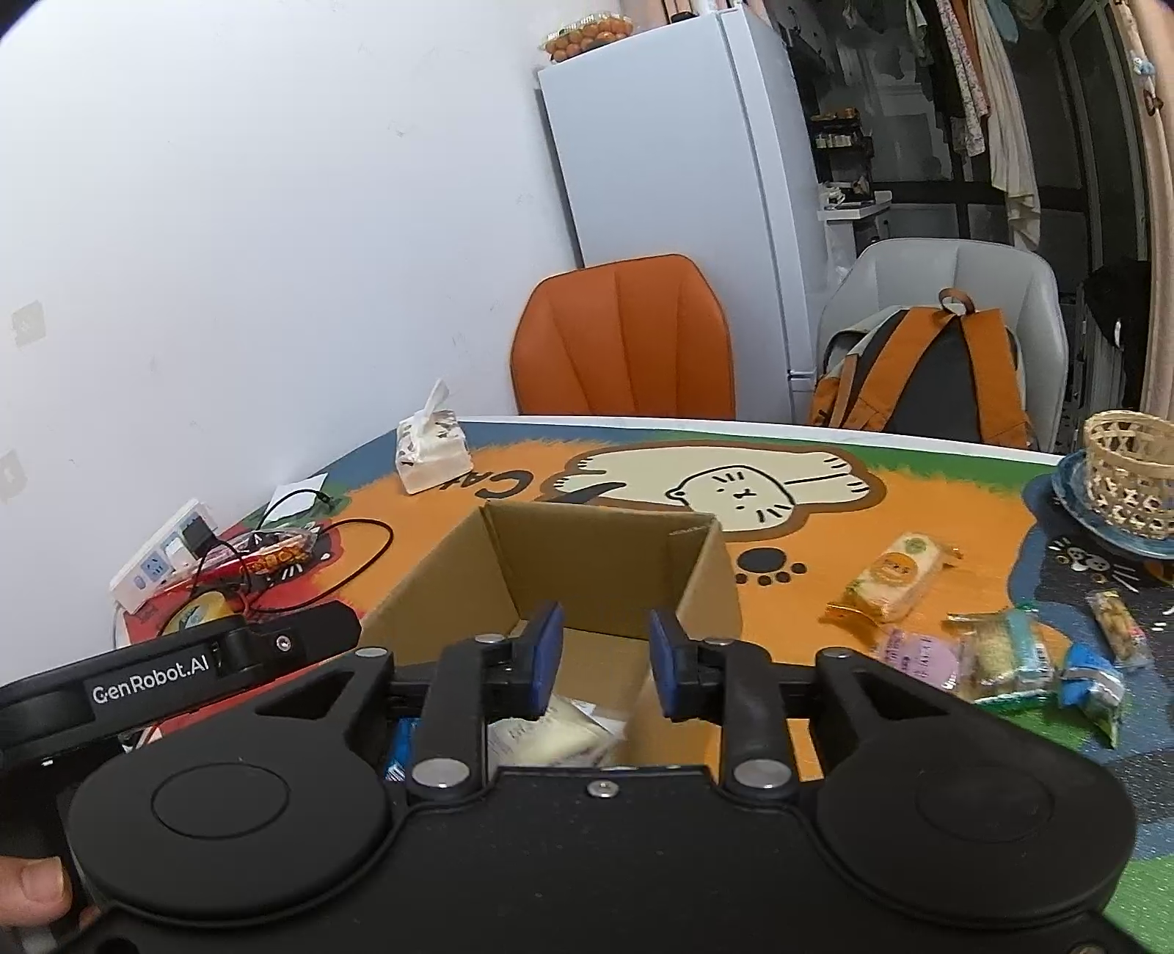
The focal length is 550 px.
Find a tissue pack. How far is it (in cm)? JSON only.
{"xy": [430, 456], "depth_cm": 63.2}
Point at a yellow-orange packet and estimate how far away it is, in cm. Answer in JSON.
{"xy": [899, 577], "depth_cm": 30.8}
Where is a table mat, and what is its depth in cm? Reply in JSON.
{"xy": [954, 514], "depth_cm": 38.2}
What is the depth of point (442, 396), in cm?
65.7
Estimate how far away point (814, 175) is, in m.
1.226
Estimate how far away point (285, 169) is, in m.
0.695
